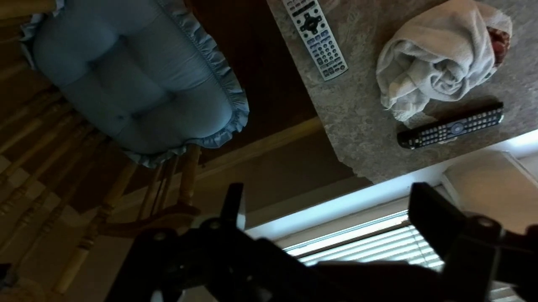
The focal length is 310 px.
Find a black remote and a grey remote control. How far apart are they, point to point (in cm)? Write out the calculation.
Black remote: at (450, 126), depth: about 65.6 cm
Grey remote control: at (318, 41), depth: about 54.1 cm
Offset across the image: about 32.8 cm
Depth offset = 65.6 - 54.1 = 11.5 cm
Straight-line distance = sqrt(offset across the image^2 + depth offset^2) = sqrt(32.8^2 + 11.5^2) = 34.8 cm
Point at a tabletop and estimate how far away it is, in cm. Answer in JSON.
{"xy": [361, 138], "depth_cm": 70.3}
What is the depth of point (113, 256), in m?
1.206
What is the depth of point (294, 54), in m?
0.580
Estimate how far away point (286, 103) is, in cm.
126.3
